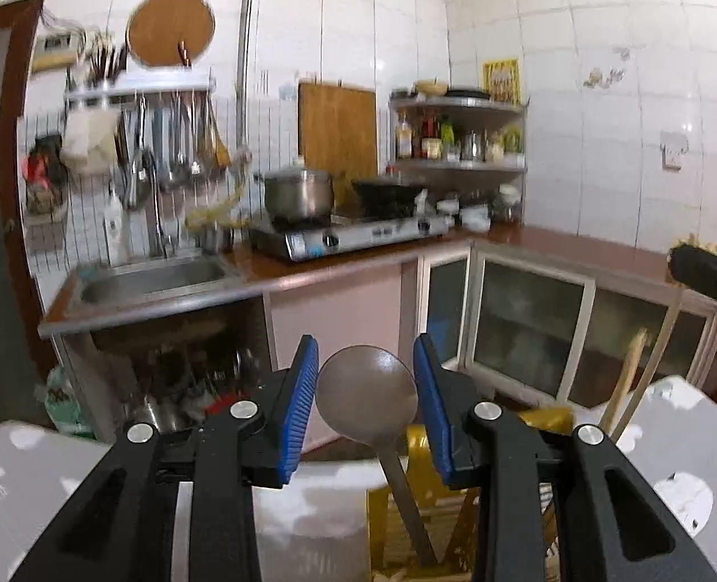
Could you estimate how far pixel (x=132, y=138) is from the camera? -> Close to 98.5 cm.
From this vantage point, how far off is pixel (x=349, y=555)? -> It's 23.6 cm away.
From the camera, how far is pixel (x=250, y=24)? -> 111.7 cm.
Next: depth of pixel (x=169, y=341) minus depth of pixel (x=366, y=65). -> I'd say -65.7 cm.
